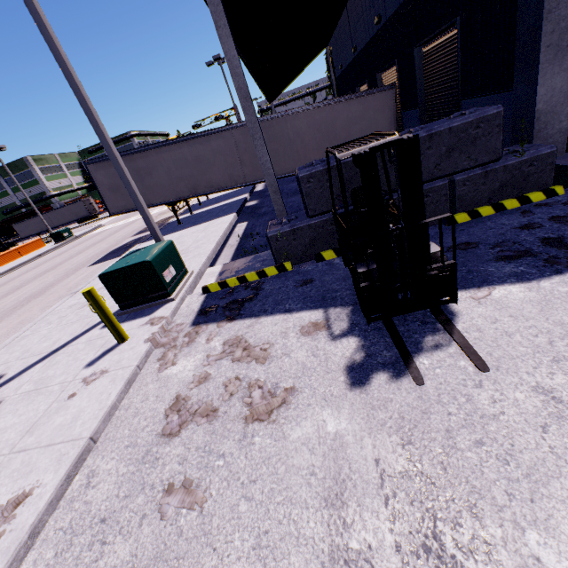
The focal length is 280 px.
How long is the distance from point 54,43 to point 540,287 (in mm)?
9473

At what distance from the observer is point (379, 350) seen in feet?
11.5

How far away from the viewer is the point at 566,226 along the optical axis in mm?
4555

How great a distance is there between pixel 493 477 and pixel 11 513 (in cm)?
453

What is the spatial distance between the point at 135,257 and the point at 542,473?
725cm

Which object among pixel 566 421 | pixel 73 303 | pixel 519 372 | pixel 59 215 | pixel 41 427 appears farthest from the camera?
pixel 59 215

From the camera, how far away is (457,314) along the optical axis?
3627 millimetres

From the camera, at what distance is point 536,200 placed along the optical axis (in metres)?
5.59

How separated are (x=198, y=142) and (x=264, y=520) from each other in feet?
48.9

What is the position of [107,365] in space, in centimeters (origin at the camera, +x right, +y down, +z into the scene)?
(-305, 141, 492)

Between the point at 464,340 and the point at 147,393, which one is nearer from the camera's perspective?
the point at 464,340

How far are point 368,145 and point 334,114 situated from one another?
1124cm

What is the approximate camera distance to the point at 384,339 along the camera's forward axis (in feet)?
11.9

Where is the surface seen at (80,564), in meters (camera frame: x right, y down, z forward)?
(-1.76, 2.41, 2.45)

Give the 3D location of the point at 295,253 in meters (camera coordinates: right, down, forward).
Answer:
(0.25, -0.70, 6.53)

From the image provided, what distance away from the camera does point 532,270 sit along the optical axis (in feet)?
12.8

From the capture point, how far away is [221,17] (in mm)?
5391

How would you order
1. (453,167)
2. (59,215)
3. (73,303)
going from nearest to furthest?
(453,167) → (73,303) → (59,215)

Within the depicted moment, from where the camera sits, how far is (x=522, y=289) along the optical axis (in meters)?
3.65

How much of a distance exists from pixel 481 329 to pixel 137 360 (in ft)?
16.5

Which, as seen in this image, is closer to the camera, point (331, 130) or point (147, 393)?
point (147, 393)

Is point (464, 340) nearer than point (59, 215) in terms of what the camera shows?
Yes

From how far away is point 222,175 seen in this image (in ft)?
47.2
